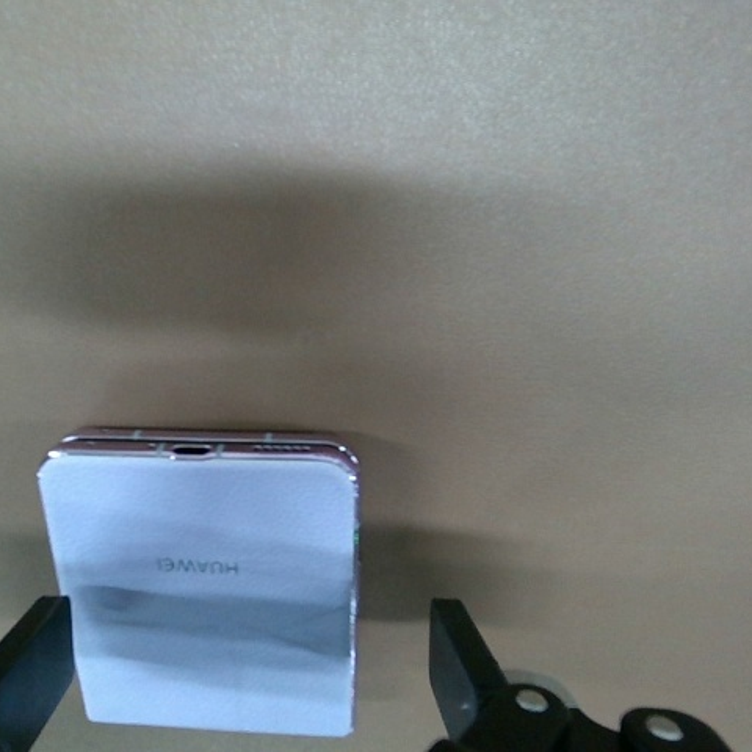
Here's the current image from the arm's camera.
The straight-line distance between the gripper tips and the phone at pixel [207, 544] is 4 cm.
